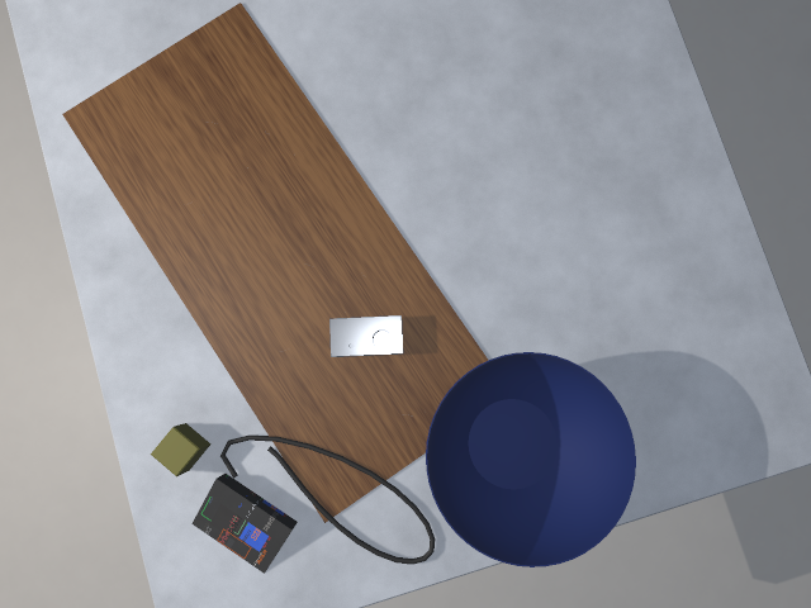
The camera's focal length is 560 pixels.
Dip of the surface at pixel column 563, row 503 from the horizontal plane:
54 deg
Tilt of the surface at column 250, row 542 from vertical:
65 deg
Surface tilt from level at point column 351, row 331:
0 deg
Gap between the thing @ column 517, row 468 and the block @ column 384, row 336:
6.4 cm
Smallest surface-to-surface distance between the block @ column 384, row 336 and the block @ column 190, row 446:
14.5 cm
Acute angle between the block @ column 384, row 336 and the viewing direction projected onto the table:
89 deg
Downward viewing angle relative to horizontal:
84 deg
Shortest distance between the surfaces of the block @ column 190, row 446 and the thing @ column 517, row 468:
21.1 cm
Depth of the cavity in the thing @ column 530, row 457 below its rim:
8.0 cm
